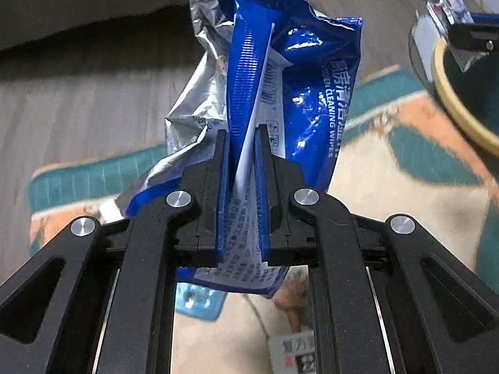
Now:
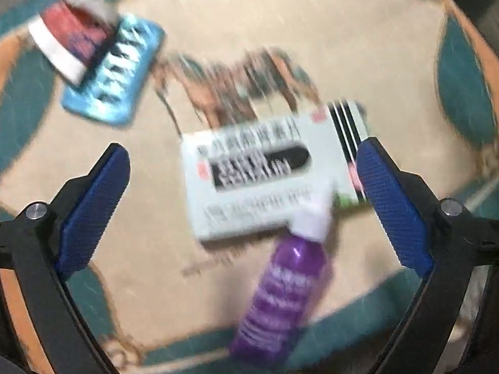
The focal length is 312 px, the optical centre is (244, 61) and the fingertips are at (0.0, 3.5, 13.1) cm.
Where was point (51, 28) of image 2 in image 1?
[122, 210]
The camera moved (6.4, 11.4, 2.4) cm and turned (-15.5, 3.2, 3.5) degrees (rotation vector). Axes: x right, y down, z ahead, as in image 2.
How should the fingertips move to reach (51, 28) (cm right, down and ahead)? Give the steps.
In image 1: (122, 210)
Lens distortion: too large to triangulate
Depth by eye ≈ 25.0 cm
Right of the camera ≈ -17.9 cm
Down from the camera ≈ -3.1 cm
Offset = (right, down, depth) - fingertips = (-17.9, -3.1, 25.0) - (0.0, 3.5, 13.1) = (-17.9, -6.6, 11.9) cm
Would the fingertips close on that exact spot? no
